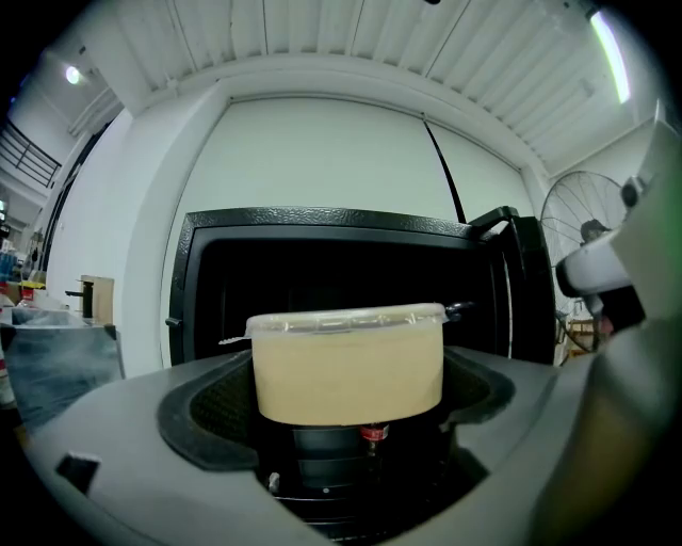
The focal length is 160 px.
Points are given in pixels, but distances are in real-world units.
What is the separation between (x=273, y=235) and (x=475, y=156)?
1.970 meters

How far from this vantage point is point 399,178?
849mm

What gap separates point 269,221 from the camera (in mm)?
132

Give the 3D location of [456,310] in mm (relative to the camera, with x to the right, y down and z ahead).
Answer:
(150, 52, 184)

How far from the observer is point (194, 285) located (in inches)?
4.48

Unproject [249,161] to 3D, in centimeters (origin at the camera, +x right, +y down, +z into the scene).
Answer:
(-53.6, -63.5, 74.4)

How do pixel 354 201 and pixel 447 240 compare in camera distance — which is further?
pixel 354 201

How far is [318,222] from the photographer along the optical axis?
0.451 ft

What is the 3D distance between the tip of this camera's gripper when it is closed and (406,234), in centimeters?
11.0

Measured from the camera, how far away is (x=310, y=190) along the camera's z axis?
2.483 feet

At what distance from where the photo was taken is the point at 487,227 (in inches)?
6.18

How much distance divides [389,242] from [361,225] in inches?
1.17

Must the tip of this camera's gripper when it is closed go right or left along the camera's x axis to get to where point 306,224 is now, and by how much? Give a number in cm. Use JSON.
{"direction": "left", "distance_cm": 4.0}

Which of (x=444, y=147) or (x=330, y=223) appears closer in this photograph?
(x=330, y=223)

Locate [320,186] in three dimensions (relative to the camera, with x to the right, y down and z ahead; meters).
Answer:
(-0.117, -0.442, 0.768)

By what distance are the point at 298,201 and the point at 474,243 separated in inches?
29.85

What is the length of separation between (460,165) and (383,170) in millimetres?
776

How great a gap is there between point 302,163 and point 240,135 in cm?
54.6

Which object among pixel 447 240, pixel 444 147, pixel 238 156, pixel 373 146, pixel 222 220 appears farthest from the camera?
pixel 444 147

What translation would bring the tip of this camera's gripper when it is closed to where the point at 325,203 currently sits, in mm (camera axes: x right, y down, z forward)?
(-94, -391, 644)

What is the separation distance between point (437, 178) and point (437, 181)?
32 millimetres

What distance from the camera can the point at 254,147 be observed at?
2.505 ft

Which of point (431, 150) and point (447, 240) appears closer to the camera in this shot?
point (447, 240)

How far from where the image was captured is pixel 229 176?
713 millimetres

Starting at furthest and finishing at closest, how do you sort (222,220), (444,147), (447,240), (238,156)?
(444,147), (238,156), (447,240), (222,220)

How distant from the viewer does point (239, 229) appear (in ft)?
0.421
